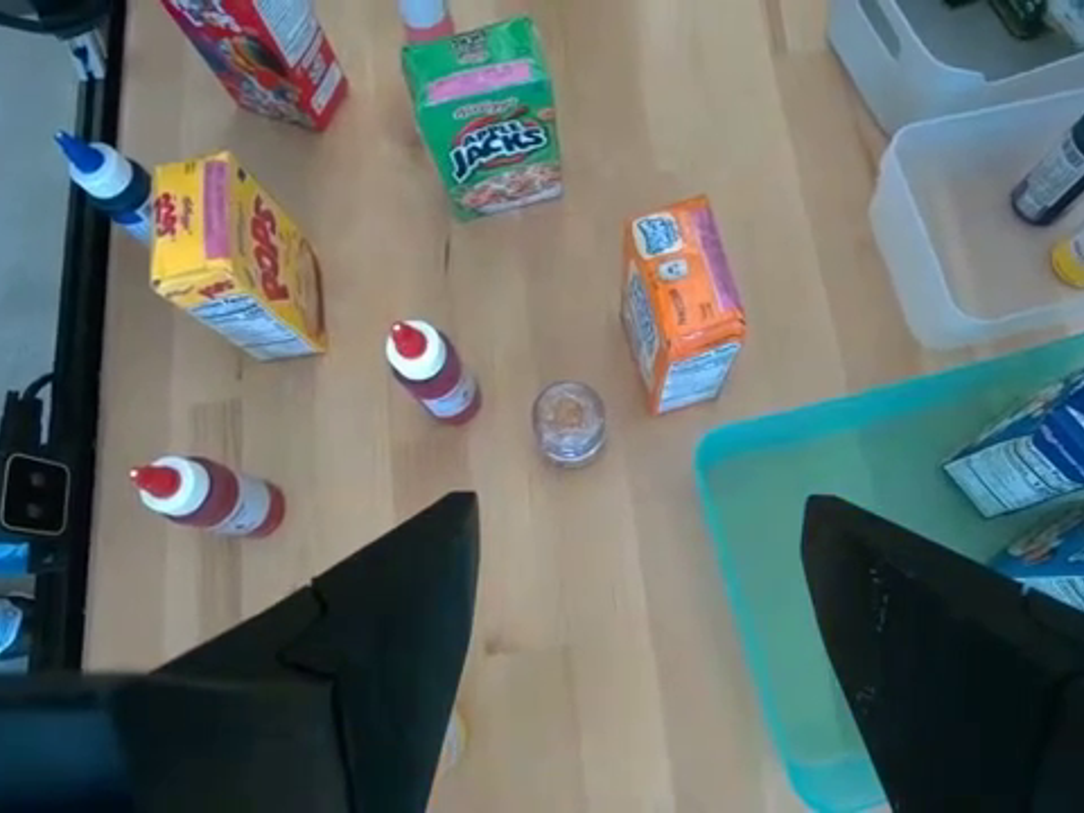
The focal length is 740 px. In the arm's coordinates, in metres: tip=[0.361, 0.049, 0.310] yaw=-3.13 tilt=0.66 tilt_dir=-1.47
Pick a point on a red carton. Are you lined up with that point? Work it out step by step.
Red carton: at (258, 37)
Going straight down, the gripper lands at: (635, 603)
Gap right in the image: about -0.218 m
Gap up in the image: about 0.320 m
Image right, in the arm's axes = (cos(yaw), sin(yaw)) = (cos(-3.13), sin(-3.13)) = (-1.000, -0.012)
Image up, in the arm's axes = (-sin(yaw), cos(yaw)) = (0.012, -1.000)
Move = gap right * image right + gap up * image up = -0.218 * (-1.000, -0.012) + 0.320 * (0.012, -1.000) = (0.222, -0.317) m
New position = tip + move = (0.361, 0.049) + (0.222, -0.317) = (0.583, -0.268) m
Distance to move = sqrt(0.222^2 + (-0.317)^2) = 0.387 m
Lined up (within 0.02 m)? 0.387 >= 0.02, so no
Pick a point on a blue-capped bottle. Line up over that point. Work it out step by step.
Blue-capped bottle: at (109, 177)
Going straight down, the gripper lands at: (635, 603)
Gap right in the image: about -0.289 m
Gap up in the image: about 0.223 m
Image right, in the arm's axes = (cos(yaw), sin(yaw)) = (cos(-3.13), sin(-3.13)) = (-1.000, -0.012)
Image up, in the arm's axes = (-sin(yaw), cos(yaw)) = (0.012, -1.000)
Move = gap right * image right + gap up * image up = -0.289 * (-1.000, -0.012) + 0.223 * (0.012, -1.000) = (0.292, -0.220) m
New position = tip + move = (0.361, 0.049) + (0.292, -0.220) = (0.653, -0.171) m
Distance to move = sqrt(0.292^2 + (-0.220)^2) = 0.366 m
Already lined up (within 0.02 m)? 0.366 >= 0.02, so no
